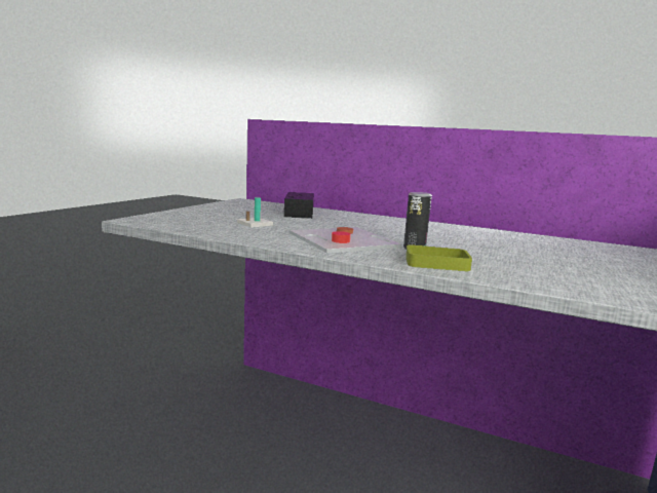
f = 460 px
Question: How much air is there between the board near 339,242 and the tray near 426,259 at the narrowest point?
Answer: 7 cm

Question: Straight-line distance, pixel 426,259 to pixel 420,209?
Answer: 16 cm

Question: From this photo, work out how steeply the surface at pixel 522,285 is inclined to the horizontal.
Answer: 0 degrees

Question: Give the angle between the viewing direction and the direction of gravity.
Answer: 77 degrees

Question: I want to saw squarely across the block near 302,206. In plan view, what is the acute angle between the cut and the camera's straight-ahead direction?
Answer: 89 degrees

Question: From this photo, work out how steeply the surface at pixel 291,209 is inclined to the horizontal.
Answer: 90 degrees

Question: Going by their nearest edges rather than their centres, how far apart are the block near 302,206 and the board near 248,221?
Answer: 11 cm

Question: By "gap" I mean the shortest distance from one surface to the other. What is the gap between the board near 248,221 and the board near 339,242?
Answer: 11 cm

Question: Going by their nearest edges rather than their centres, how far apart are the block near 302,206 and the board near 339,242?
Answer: 19 cm

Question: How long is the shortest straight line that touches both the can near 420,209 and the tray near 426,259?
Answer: 5 cm

